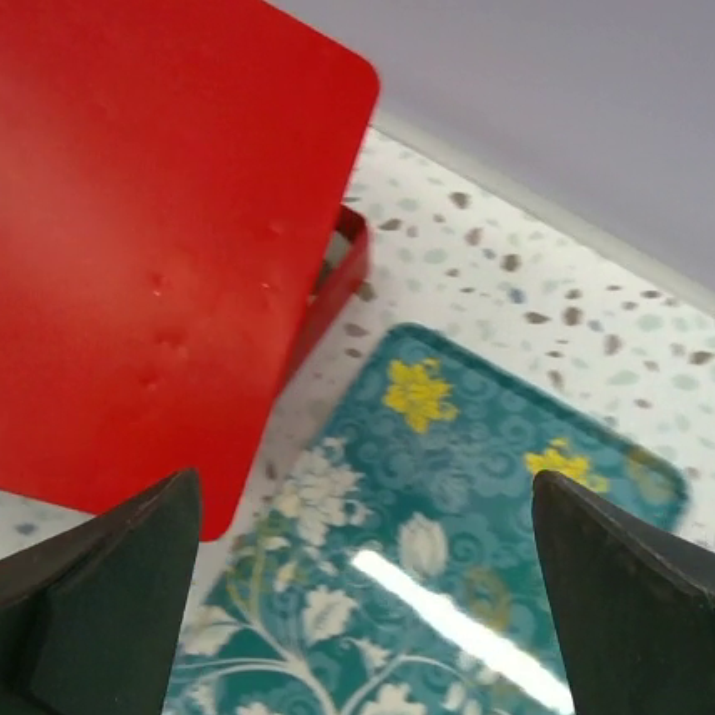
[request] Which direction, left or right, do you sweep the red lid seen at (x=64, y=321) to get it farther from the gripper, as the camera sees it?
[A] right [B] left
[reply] [B] left
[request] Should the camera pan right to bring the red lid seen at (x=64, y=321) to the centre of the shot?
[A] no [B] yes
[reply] [A] no
